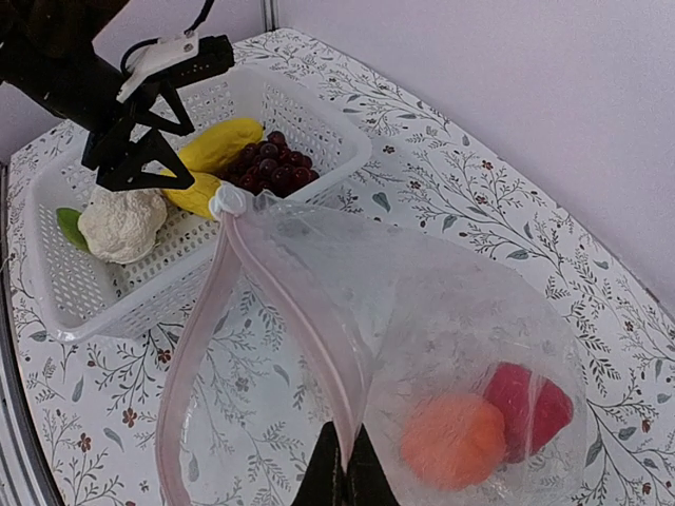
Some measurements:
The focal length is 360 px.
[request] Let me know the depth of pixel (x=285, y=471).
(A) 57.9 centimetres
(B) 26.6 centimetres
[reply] (B)
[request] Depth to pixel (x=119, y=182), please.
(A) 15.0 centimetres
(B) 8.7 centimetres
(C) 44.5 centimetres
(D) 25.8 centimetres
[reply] (D)
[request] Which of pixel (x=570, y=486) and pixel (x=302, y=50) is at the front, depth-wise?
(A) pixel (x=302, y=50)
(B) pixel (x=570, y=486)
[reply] (B)
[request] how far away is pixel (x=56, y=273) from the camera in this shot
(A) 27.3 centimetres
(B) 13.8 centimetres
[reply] (A)
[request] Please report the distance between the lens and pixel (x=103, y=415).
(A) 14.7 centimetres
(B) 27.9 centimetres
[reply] (B)
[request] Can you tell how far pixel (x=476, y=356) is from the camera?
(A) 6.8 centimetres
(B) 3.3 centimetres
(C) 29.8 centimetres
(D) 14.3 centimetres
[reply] (C)
